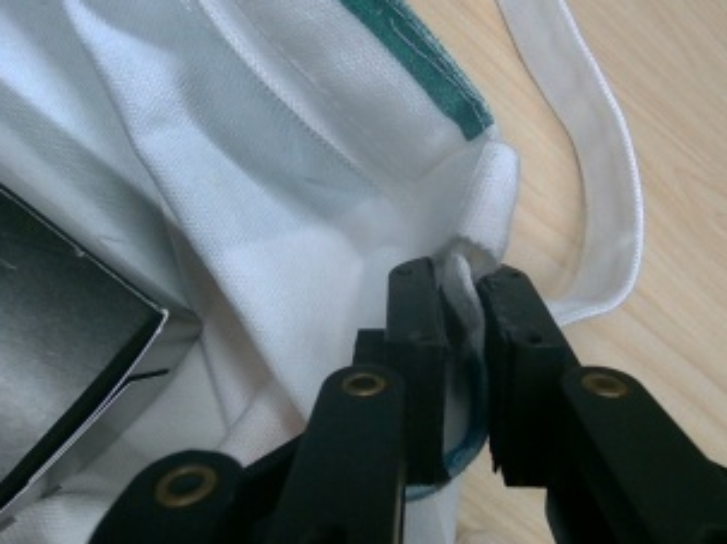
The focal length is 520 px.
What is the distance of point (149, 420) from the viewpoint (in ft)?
0.461

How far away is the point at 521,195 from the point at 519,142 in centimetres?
2.1

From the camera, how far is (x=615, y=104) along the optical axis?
189 mm

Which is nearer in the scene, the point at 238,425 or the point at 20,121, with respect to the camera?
the point at 238,425

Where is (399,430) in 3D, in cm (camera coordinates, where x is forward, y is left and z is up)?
(6.2, -0.4, -1.9)

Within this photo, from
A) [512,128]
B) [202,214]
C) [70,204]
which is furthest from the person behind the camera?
[512,128]

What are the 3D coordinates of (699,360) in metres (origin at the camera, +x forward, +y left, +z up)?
(0.189, -0.129, -0.034)

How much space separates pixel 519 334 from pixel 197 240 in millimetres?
69

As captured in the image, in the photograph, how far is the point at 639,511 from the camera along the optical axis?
4.7 cm

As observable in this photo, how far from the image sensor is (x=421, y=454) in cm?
7.9

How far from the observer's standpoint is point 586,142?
19.2 cm

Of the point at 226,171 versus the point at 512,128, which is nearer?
the point at 226,171

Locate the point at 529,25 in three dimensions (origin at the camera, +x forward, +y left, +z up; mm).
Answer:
(195, -64, 95)

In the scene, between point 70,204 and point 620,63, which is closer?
point 70,204

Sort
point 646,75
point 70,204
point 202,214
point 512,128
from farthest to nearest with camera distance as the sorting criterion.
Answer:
point 646,75
point 512,128
point 70,204
point 202,214

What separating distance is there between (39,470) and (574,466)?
0.082 meters

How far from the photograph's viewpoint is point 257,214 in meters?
0.130

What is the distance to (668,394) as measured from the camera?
0.183m

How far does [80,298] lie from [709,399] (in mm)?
207

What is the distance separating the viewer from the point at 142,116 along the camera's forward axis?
4.52 inches

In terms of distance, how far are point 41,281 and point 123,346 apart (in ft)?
0.055

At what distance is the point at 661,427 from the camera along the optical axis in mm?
59
